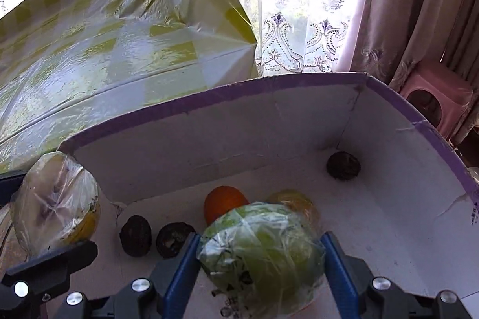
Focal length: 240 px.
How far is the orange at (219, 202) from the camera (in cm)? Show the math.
Real size ≈ 3.9 cm
Edge pixels: (203, 211), (240, 191)
Apparent size = √((240 - 203)² + (211 - 191)²) = 42 px
Distance from the camera = focal length × real size / apparent size = 240 × 3.9 / 42 = 22.3 cm
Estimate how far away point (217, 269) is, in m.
0.09
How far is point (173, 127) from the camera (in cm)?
19.1
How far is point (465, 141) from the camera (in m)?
1.16
